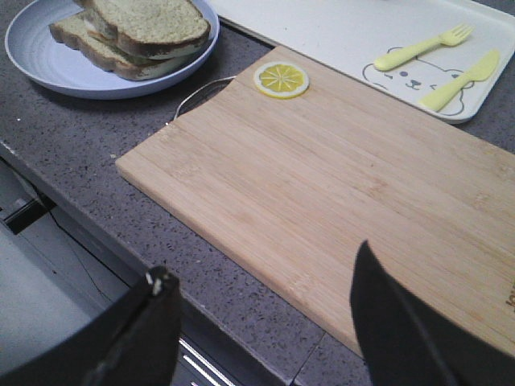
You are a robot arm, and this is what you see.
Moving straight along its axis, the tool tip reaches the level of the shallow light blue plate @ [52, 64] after 35.5 centimetres.
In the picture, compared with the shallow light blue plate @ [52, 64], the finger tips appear lower.
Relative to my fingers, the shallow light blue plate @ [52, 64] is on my left.
